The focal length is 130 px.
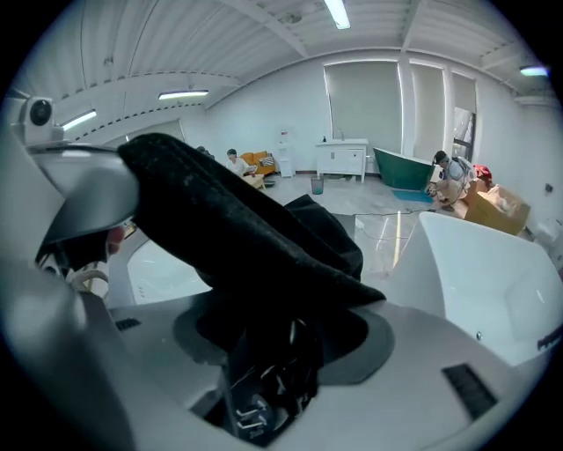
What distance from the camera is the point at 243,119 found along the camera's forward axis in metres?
3.203

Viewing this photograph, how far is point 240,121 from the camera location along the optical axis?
10.713 feet

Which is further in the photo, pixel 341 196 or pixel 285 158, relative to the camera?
pixel 285 158

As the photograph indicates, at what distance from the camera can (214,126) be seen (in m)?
3.684

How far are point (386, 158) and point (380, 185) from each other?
532 mm

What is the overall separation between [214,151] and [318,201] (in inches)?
175.59

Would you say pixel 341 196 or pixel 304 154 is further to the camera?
pixel 304 154

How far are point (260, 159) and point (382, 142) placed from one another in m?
2.971

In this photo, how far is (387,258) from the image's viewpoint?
0.957m

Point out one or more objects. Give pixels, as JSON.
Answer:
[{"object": "two-pin plug", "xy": [245, 412]}]

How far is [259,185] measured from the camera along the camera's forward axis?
2111mm

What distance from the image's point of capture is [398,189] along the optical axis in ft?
6.348

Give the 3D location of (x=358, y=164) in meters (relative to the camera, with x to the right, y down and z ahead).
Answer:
(1.525, -1.144, 2.281)

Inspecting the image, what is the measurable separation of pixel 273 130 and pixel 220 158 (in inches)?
92.32

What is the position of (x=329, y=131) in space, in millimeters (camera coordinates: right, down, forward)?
(1103, -2076, 2595)

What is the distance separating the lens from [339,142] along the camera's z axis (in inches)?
88.77

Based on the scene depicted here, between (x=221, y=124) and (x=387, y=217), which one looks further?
(x=221, y=124)

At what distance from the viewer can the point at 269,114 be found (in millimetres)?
2875
